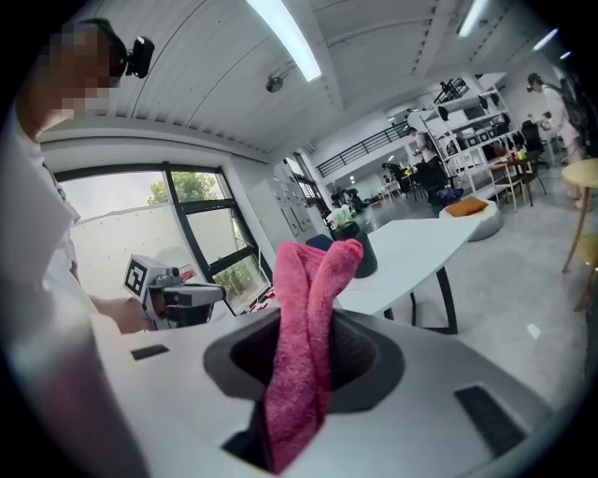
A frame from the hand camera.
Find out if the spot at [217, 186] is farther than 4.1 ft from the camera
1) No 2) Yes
2
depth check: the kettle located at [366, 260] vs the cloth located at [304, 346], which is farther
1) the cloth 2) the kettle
2
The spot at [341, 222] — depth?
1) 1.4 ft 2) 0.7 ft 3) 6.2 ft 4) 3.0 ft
4
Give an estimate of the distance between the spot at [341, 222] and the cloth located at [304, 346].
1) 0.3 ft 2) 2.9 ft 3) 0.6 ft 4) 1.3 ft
2
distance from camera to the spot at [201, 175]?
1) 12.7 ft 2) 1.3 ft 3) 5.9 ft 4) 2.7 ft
3
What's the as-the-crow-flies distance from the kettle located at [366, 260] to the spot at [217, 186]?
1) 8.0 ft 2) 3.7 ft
1
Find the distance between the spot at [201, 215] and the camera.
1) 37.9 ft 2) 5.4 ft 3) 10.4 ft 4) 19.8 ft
2
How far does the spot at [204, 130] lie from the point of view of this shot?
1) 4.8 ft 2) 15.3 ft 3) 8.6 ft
1
